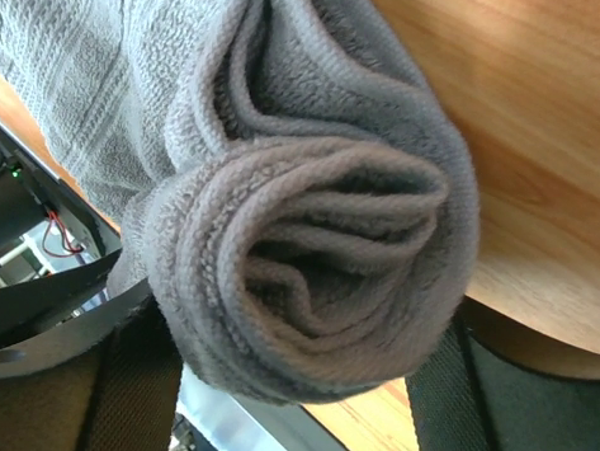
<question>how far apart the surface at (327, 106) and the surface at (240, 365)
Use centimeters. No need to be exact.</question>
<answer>I get 5 centimeters.</answer>
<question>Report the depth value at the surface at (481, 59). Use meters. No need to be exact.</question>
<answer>0.09 meters from the camera.</answer>
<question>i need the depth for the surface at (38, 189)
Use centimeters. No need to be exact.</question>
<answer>About 44 centimeters from the camera.</answer>
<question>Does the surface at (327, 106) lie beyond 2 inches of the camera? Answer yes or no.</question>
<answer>yes</answer>
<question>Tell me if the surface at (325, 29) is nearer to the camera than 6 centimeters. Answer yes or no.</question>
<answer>no</answer>
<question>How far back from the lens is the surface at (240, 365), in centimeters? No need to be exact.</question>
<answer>It's 9 centimeters away.</answer>
